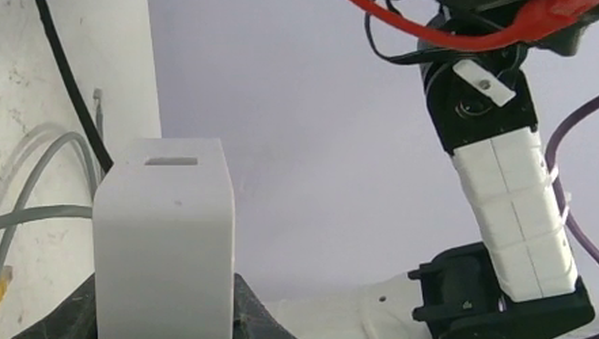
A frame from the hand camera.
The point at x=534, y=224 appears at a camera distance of 0.461 m.
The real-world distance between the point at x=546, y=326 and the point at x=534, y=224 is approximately 0.100 m.
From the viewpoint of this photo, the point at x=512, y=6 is 0.259 m away.
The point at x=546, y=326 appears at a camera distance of 0.504 m.
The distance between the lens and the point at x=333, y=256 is 0.953 m.
